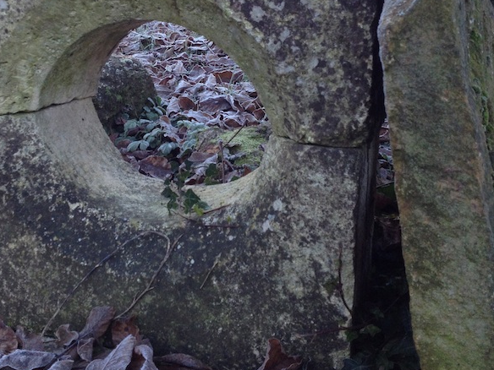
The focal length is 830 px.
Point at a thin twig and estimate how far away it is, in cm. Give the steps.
Pixel: (96, 269)
Edge pixels: (41, 332), (159, 231)
Apparent size = sqrt((159 - 41)^2 + (332 - 231)^2) = 155 px
True size: about 18.7 cm
Distance from the camera = focal length * true size / apparent size = 830 * 18.7 / 155 = 100.1 cm
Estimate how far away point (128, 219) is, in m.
1.02
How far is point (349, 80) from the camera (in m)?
0.89
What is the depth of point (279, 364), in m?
0.93
